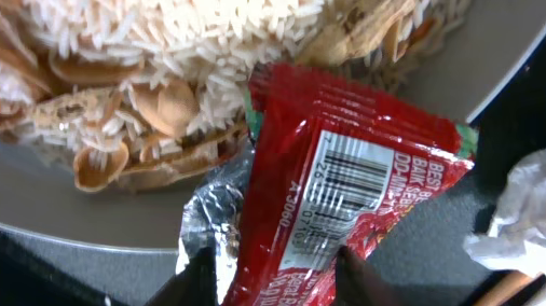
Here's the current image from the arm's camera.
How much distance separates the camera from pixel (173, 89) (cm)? ~7.8 cm
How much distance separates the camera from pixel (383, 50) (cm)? ~8.4 cm
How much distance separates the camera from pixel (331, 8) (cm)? ~7.5 cm
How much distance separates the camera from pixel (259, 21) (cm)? ~7.4 cm
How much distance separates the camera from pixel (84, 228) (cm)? ~10.6 cm
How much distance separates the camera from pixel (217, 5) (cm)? ~6.9 cm
